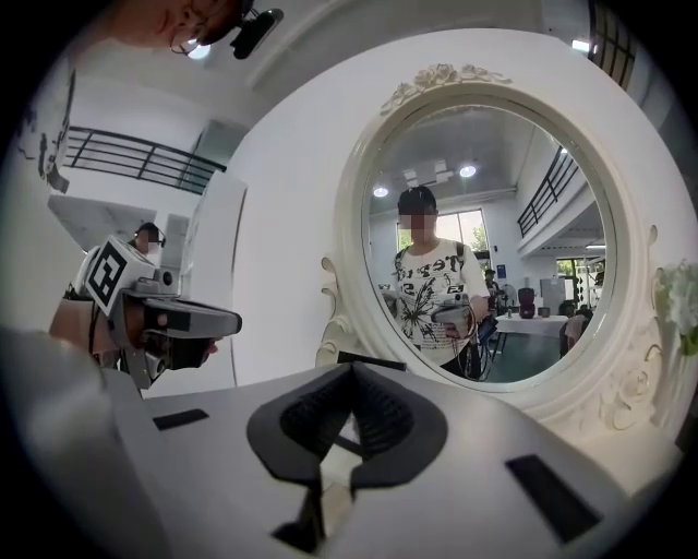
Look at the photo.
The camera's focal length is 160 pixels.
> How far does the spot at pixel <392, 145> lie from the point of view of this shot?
It's about 31.0 cm away.
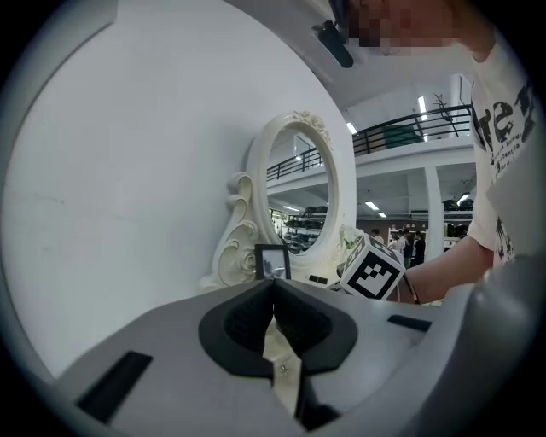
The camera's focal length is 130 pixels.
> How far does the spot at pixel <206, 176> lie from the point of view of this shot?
It's about 32.2 cm away.
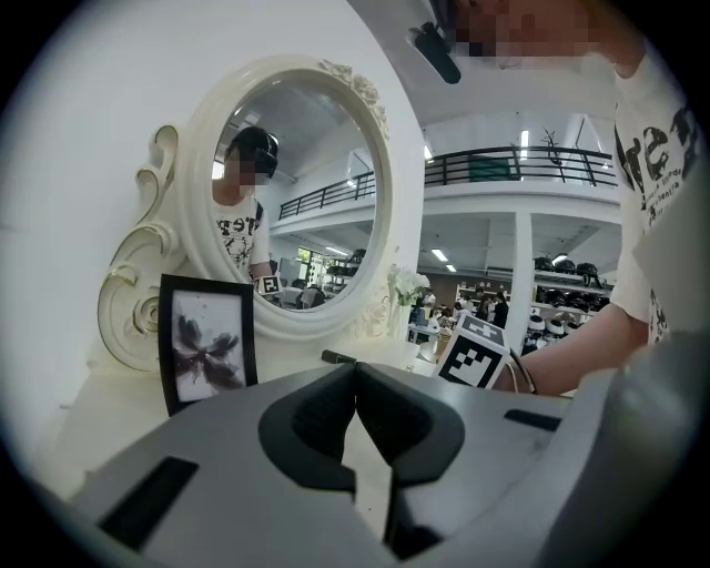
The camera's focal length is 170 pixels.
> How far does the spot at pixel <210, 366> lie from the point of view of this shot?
It's about 14.5 cm away.
